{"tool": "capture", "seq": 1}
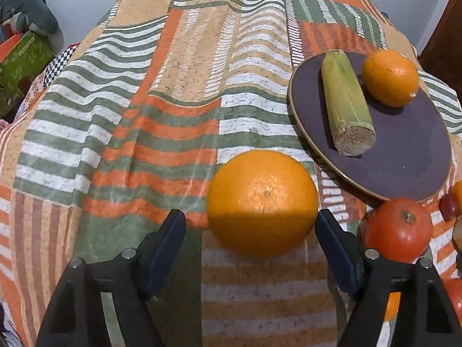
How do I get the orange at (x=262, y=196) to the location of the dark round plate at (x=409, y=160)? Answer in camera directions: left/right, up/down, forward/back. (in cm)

14.8 centimetres to the right, 1.6 centimetres up and 5.8 centimetres forward.

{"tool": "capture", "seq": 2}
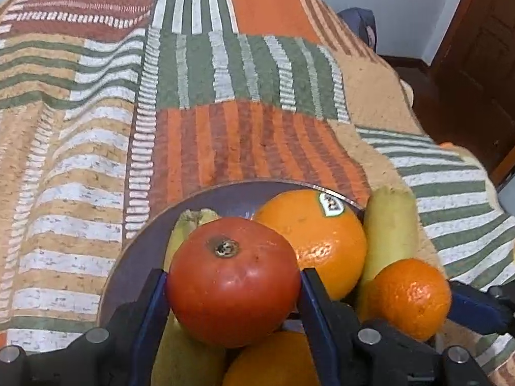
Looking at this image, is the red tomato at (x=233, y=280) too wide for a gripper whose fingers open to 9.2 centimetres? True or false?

False.

